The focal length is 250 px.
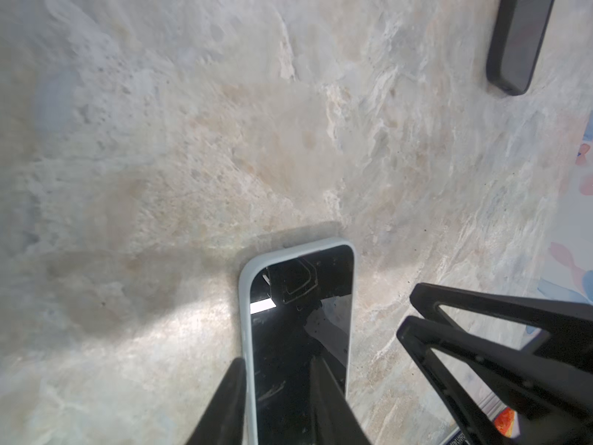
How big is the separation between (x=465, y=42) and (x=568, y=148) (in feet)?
1.206

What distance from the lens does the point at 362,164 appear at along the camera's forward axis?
159mm

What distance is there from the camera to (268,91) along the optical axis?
114 mm

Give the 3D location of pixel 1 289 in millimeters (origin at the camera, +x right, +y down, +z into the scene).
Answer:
(-95, 20, 72)

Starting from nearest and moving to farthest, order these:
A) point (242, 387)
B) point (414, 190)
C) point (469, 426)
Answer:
point (242, 387)
point (469, 426)
point (414, 190)

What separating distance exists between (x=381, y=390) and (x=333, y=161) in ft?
0.674

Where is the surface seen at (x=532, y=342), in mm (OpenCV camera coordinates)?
(126, 60, 142)

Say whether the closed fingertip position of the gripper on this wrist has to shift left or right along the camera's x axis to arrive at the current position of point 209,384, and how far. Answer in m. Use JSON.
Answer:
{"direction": "left", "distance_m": 0.037}

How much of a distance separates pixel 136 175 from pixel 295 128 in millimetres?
75

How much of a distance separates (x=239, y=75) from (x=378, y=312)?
7.18 inches

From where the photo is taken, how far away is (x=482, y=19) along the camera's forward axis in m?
0.203

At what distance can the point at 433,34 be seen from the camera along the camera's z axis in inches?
6.82

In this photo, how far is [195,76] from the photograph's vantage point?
3.74 inches

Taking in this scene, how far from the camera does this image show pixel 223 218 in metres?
0.112

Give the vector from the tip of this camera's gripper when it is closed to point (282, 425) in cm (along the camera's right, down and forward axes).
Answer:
(-0.1, 6.1, 5.4)

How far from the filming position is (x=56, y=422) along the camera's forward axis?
87 mm

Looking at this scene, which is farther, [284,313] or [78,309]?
[284,313]

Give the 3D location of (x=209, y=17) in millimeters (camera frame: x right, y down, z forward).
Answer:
(-33, -73, 94)

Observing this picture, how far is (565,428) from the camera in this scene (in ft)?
0.333

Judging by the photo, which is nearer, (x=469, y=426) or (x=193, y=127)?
(x=193, y=127)

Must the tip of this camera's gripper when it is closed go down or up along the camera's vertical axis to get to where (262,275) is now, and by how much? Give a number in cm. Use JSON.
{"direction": "up", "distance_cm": 2.9}

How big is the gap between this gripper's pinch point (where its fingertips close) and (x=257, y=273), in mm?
41

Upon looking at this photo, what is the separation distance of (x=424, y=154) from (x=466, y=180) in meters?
0.078

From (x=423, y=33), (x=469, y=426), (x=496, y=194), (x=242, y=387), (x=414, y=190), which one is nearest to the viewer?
(x=242, y=387)

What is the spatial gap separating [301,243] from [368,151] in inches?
2.72

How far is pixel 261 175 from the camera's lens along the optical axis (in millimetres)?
119
